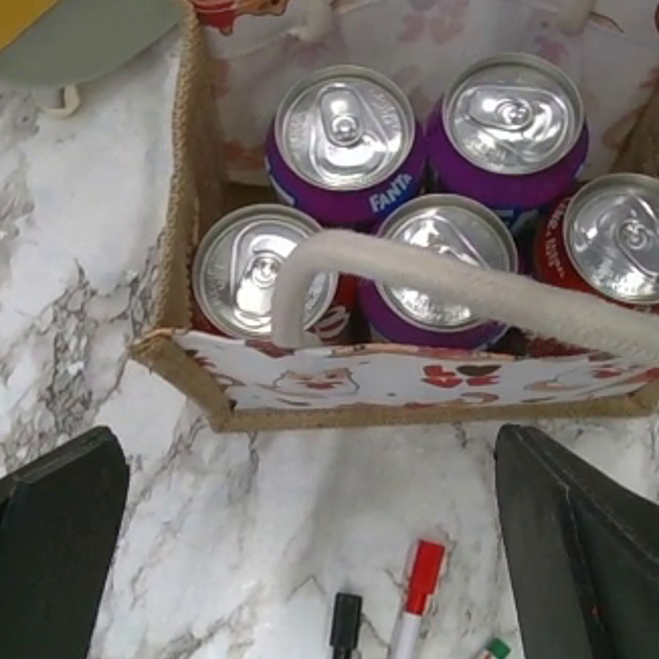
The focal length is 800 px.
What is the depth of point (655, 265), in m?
0.286
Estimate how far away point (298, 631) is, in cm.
37.1
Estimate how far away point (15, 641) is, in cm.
10.1
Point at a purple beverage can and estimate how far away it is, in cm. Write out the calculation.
Position in the image: (346, 142)
Edge pixels: (267, 147), (425, 147)
Size in pixels = 425 - 267 = 158 px
Actual size ≈ 6.2 cm
Depth = focal length × actual size / size in pixels = 800 × 6.2 / 158 = 31.4 cm
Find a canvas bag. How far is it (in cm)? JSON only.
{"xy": [643, 43], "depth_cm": 30.4}
